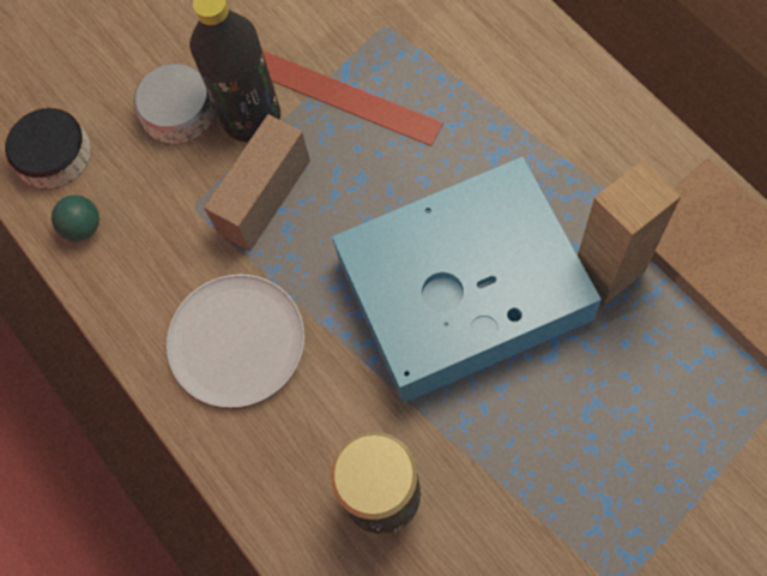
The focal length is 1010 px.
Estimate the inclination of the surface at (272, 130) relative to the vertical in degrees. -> 90 deg
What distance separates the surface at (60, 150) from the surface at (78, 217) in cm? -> 9.0 cm
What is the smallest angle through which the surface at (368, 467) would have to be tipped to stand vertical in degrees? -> 90 deg
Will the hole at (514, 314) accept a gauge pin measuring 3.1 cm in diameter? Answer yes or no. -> no
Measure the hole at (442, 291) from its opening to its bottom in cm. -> 1.6 cm
